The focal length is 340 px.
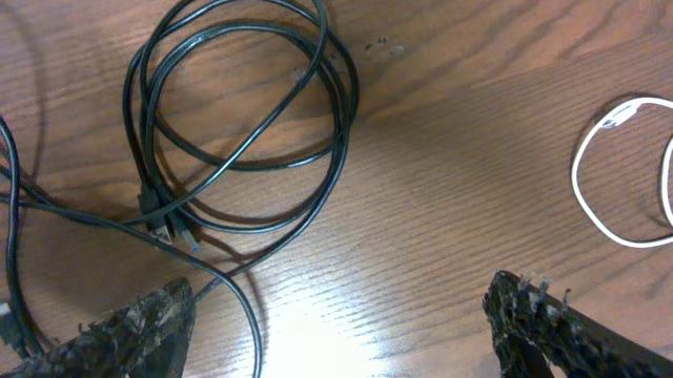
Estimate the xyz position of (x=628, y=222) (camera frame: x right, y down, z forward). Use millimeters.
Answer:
(210, 25, 241)

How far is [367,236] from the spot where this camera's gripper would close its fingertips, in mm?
146

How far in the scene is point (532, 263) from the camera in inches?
9.42

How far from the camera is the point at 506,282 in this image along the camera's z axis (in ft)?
0.285

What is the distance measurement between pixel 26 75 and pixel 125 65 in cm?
6.9

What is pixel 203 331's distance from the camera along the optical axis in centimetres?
23.5

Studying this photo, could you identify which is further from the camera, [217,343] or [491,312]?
[217,343]

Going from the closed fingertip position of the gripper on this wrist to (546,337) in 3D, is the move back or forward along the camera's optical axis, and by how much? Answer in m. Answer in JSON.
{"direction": "back", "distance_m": 0.025}

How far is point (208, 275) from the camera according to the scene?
236mm

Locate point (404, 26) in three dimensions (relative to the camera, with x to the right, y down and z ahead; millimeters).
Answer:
(51, -116, 244)

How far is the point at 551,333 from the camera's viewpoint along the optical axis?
0.068 meters

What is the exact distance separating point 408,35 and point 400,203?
121 millimetres

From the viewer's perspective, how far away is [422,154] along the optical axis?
0.241 m

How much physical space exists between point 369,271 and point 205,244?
11.6 centimetres

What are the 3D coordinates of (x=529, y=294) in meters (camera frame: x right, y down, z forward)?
(0.046, 0.025, 0.079)

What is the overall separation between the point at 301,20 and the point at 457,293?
223mm

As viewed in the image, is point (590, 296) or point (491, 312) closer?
point (491, 312)

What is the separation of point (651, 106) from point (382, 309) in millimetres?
243

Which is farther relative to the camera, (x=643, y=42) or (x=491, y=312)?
(x=643, y=42)

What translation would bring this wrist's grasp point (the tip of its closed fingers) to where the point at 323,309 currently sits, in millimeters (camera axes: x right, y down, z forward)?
(-7, 50, 142)

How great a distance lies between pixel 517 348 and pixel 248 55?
0.233 meters

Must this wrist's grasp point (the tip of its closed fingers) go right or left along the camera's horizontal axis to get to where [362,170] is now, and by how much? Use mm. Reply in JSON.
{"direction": "right", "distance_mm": 20}

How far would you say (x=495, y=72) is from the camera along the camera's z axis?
244 mm

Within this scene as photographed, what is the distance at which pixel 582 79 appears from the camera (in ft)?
0.802

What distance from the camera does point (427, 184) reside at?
24.0 cm
